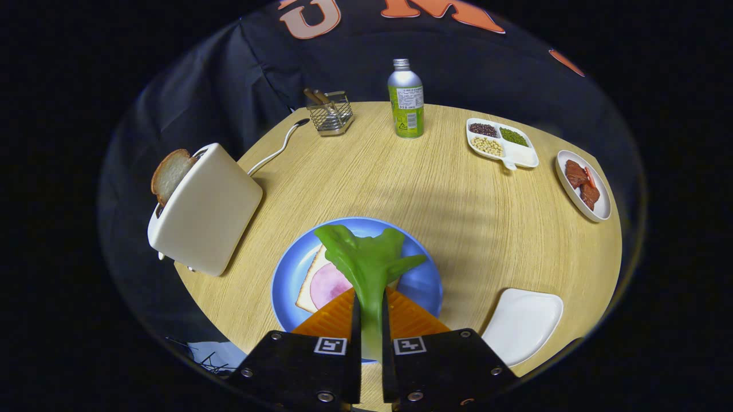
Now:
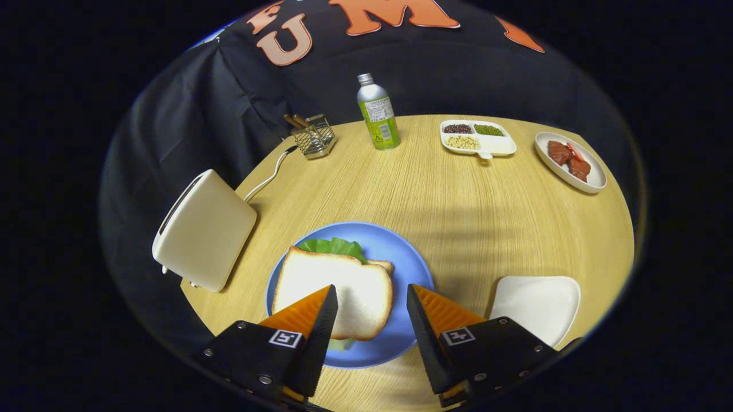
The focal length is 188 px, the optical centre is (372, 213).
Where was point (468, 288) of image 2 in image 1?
[476, 293]
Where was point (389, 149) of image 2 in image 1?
[411, 138]
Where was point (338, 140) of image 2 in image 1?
[356, 119]
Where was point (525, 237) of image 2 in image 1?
[531, 253]
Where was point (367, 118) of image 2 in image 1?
[395, 104]
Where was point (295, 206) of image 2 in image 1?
[306, 187]
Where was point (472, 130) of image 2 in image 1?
[497, 134]
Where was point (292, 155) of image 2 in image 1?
[303, 129]
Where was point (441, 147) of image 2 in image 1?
[466, 146]
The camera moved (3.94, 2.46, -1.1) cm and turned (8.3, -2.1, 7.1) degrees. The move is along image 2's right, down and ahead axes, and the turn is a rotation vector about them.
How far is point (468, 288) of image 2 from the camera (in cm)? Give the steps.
Match in image 1: (476, 293)
Lens distortion: too large to triangulate
Depth by eye ≈ 16.9 cm
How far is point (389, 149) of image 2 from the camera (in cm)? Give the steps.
Match in image 1: (411, 138)
Lens distortion: too large to triangulate
Depth by eye ≈ 39.0 cm
